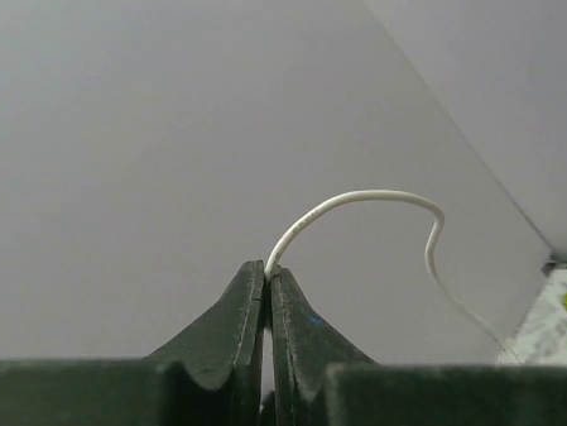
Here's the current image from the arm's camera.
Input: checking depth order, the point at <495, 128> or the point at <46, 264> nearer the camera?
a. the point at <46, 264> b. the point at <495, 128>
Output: a
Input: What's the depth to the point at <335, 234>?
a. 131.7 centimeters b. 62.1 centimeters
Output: b
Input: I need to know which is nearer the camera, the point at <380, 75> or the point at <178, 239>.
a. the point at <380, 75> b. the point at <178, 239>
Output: b
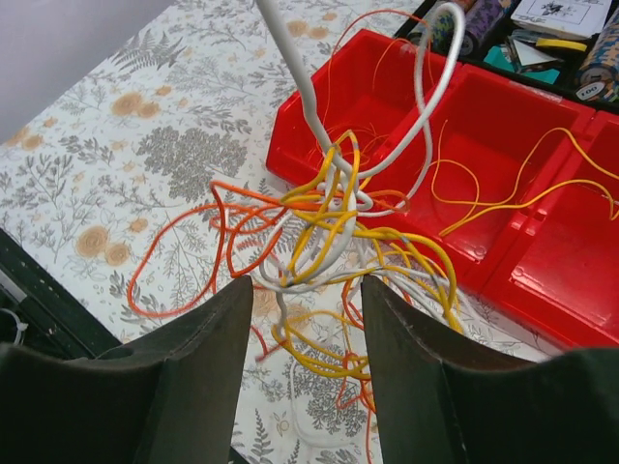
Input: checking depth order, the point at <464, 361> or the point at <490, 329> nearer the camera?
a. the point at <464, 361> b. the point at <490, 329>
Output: a
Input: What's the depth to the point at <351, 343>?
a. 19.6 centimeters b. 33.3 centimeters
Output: b
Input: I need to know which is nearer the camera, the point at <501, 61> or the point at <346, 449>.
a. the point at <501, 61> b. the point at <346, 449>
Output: b
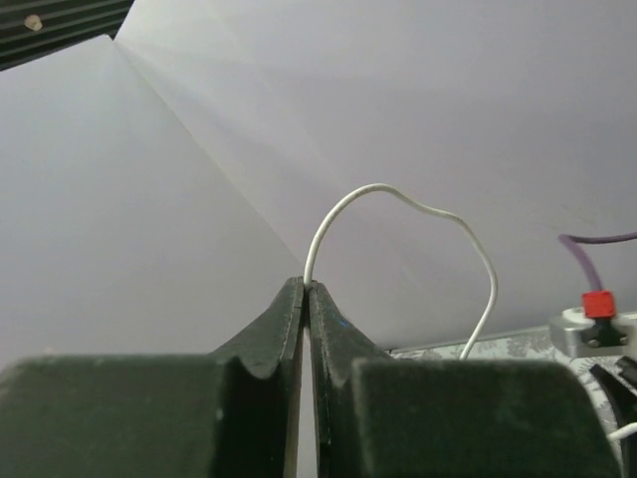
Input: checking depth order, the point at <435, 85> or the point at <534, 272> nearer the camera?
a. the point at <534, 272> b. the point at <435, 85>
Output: b
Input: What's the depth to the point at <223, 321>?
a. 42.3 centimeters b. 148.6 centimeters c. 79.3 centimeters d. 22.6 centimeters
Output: c
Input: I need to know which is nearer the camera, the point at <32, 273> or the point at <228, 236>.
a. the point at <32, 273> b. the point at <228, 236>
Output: a
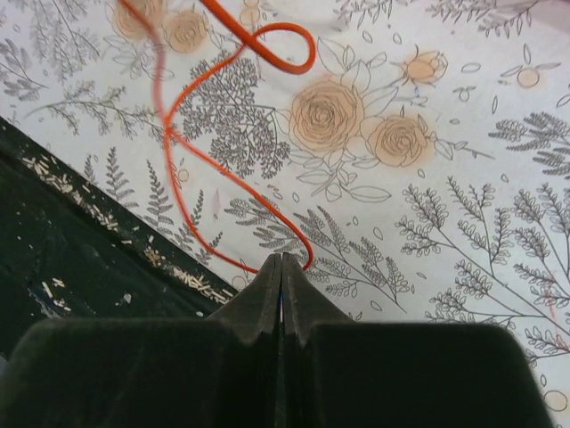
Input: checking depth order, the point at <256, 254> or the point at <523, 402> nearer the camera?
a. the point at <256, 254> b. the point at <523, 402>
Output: b
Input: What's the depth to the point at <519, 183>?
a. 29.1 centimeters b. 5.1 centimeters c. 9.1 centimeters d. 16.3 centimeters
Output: d
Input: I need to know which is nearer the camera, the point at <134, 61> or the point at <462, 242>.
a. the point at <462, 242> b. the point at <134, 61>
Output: a
